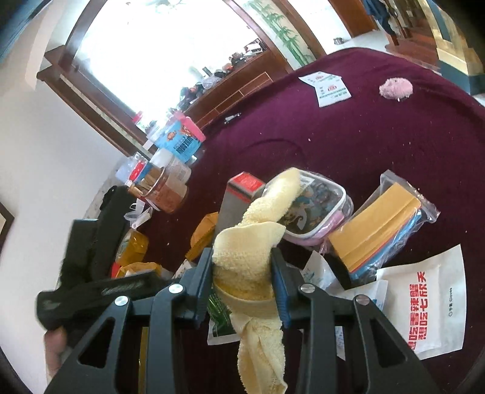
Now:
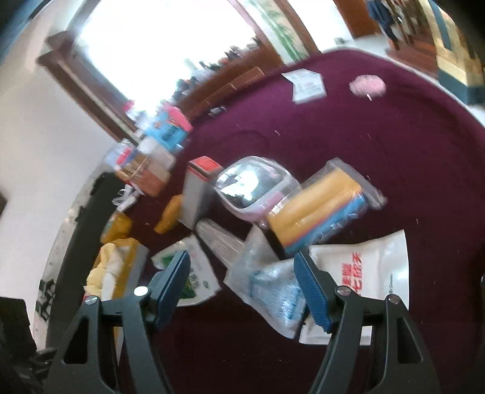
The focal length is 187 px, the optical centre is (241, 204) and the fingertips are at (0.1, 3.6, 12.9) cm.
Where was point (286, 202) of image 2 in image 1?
[345, 222]
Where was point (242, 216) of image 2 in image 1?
[297, 242]
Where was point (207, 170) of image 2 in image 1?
[252, 191]
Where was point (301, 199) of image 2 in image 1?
[364, 219]
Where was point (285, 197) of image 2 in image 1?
[343, 217]
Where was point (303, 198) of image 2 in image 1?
[366, 217]
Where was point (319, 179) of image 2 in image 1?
[379, 196]
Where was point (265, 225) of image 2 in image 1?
[326, 250]
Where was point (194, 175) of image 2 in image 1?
[235, 196]
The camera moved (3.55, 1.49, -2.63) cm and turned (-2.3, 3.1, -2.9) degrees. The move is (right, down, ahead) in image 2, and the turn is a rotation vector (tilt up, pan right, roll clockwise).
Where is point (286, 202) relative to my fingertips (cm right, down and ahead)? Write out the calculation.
In image 1: (345, 222)
Lens distortion: too large to triangulate
Depth by eye: about 15.4 cm
Right of the camera = (x - centre x) * depth / focal length = (286 - 241) * 15.4 / 187 = 3.7 cm
Down from the camera = (y - centre y) * depth / focal length = (202 - 204) * 15.4 / 187 = -0.2 cm
From the fingertips = (right, down, depth) - fingertips = (3.7, -0.2, 15.4) - (0.1, 3.6, 12.9) = (3.6, -3.8, 2.5) cm
Between the fingers? no
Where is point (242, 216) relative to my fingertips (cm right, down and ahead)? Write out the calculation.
In image 1: (297, 242)
Lens distortion: small
Corrected for the turn = (297, 242) rotated by (2.3, -3.1, 2.9) degrees = (284, 236)
Shift in x = 284 - 242 = 42 px
Pixels from centre = 284 - 241 = 43 px
Depth = (focal length * move right - pixels from centre * move ahead) / shift = (187 * 3.55 - 43 * (-2.63)) / 42 = (663.85 - (-113.09)) / 42 = 776.94 / 42 = 18.5 cm
Right of the camera: about 0.0 cm
Down from the camera: about 1.3 cm
From the fingertips = (right, down, depth) - fingertips = (0.0, 1.3, 18.5) - (0.1, 3.6, 12.9) = (-0.1, -2.3, 5.6) cm
Between the fingers? no
